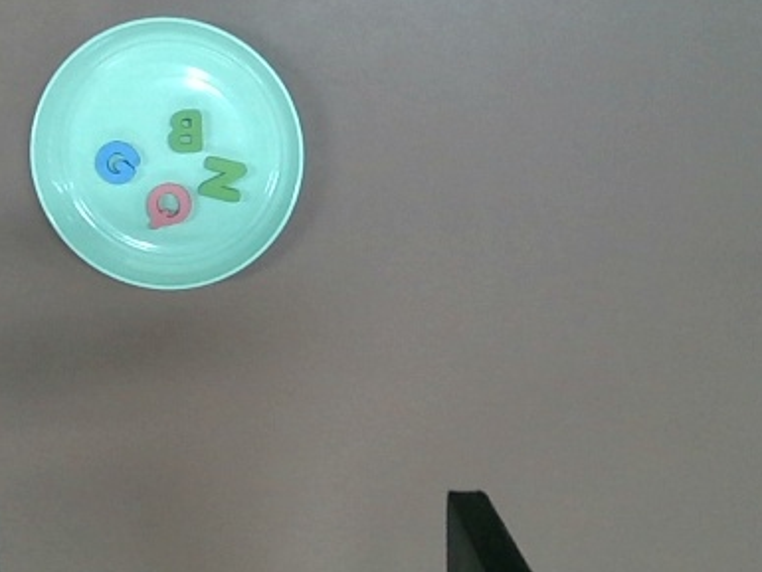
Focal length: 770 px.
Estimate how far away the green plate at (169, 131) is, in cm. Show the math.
Real size ≈ 19.8 cm
Edges: (32, 153), (303, 153)
Apparent size = 303 - 32 = 271 px
Distance = focal length × real size / apparent size = 770 × 19.8 / 271 = 56.3 cm
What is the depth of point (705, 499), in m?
0.641
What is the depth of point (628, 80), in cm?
57.6
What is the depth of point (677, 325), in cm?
61.3
